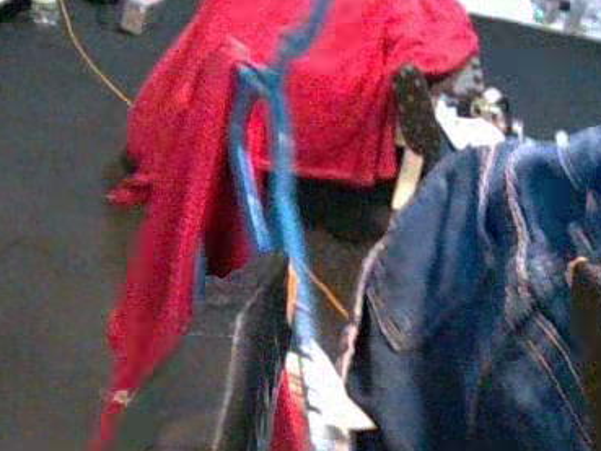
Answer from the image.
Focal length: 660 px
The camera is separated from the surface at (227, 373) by 3.1 in.
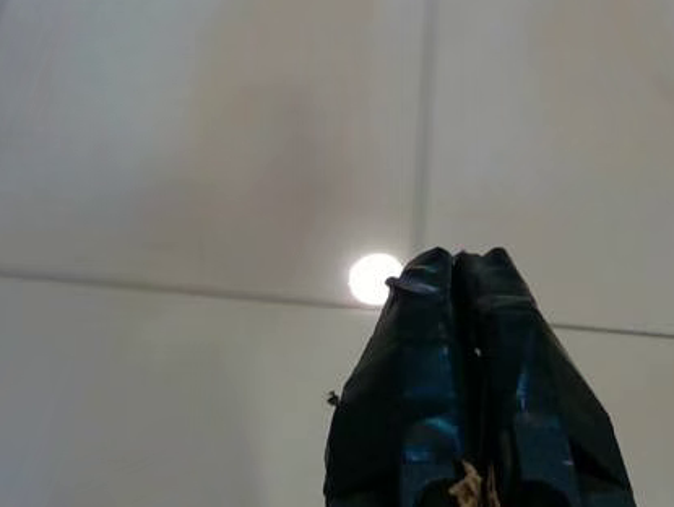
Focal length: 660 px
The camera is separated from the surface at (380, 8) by 36.2 in.
